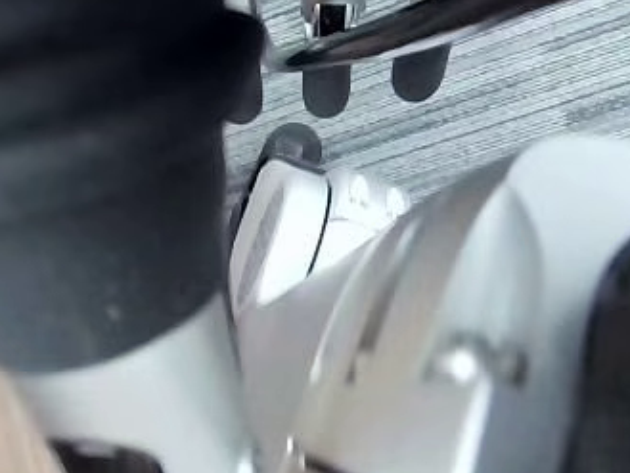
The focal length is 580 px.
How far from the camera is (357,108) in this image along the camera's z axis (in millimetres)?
569

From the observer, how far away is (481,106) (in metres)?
0.550

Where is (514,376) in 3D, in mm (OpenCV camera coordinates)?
(30, 21, 90)

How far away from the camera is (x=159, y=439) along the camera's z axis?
0.063 meters

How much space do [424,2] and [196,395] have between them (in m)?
0.074

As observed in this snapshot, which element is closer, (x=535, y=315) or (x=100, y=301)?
(x=100, y=301)

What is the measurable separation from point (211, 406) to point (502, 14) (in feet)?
0.215

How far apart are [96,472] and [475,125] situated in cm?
53.1

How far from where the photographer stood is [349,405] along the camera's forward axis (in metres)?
0.103

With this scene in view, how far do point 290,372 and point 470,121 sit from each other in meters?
0.438

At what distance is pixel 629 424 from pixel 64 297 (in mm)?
65

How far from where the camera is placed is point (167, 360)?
0.059 metres

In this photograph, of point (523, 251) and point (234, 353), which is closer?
point (234, 353)

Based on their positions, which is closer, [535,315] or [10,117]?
[10,117]

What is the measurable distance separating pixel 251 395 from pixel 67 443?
11.8cm

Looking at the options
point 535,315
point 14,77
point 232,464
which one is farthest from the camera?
point 535,315

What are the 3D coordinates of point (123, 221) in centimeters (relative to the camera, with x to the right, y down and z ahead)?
(-1.7, -0.1, 5.1)

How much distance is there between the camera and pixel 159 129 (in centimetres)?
5.0

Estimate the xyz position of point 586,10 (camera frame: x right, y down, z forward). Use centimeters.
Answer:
(23.6, -19.9, 53.9)

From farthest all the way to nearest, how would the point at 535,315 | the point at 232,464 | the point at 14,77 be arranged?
the point at 535,315, the point at 232,464, the point at 14,77

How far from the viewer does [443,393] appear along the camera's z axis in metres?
0.093

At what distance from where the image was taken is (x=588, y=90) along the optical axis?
1.755ft

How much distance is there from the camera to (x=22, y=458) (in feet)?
1.714
